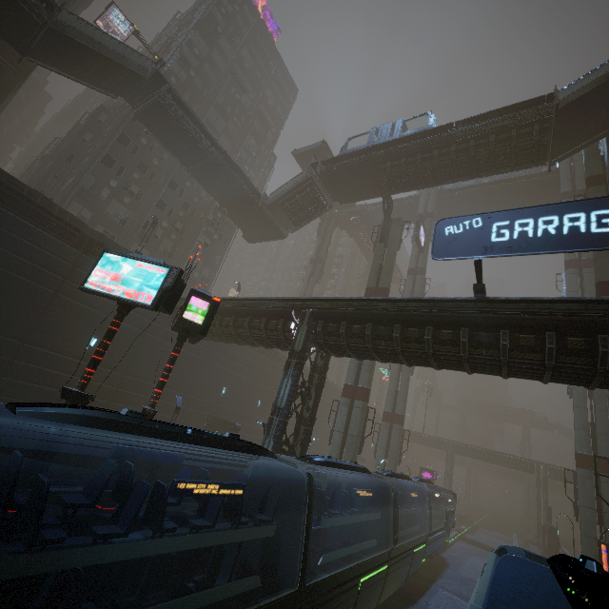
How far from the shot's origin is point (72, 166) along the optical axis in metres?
28.3

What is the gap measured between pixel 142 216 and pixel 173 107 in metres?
11.7

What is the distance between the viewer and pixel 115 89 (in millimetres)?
24594

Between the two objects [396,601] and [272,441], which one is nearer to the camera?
[272,441]

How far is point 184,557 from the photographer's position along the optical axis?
810cm

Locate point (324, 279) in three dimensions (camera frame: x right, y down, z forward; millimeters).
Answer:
(4552, -5885, 71062)

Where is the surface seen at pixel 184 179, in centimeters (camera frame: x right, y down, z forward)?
(-1414, -1470, 3578)

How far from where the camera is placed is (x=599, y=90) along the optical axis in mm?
19859

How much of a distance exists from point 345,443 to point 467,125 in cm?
2575

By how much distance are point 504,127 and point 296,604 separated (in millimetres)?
28901

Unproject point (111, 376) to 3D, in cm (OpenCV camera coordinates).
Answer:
(-1299, 484, 2053)

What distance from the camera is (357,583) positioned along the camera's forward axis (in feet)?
36.5

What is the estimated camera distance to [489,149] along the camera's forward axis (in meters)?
22.7

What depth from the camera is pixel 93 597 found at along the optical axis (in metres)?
6.36

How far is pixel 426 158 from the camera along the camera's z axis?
25.0 m

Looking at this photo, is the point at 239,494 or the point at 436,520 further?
the point at 436,520

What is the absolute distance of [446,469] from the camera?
55875 mm

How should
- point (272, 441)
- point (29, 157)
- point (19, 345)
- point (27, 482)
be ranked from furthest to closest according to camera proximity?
point (29, 157) > point (19, 345) > point (272, 441) > point (27, 482)

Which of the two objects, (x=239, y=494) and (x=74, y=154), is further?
(x=74, y=154)

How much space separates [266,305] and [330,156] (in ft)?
109

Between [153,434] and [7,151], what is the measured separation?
102727 millimetres

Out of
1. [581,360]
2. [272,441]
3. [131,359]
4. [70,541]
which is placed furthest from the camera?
[131,359]

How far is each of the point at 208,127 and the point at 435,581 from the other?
50272 millimetres
